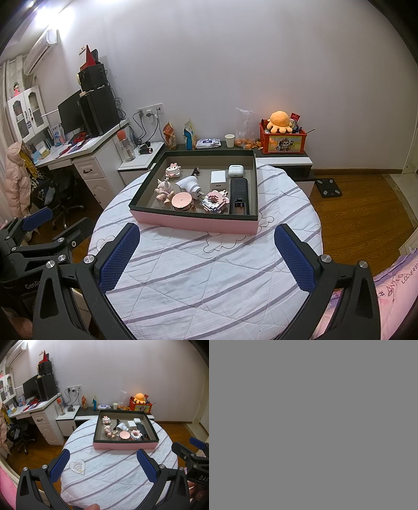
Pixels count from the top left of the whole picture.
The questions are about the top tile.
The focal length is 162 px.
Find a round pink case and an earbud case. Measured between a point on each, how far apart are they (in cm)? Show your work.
Round pink case: pixel (182, 201), depth ≈ 32.9 cm
Earbud case: pixel (236, 170), depth ≈ 43.8 cm
Offset in the image plane ≈ 14.9 cm
Depth offset = 43.8 - 32.9 = 10.9 cm
Straight-line distance = √(offset in the image plane² + depth offset²) = √(14.9² + 10.9²) = 18.5 cm
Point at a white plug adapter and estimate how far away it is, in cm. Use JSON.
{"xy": [191, 184], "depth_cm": 37.5}
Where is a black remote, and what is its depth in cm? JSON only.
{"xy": [239, 192], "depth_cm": 37.9}
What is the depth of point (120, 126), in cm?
118.7
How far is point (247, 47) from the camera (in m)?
0.830
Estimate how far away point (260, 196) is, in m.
0.379
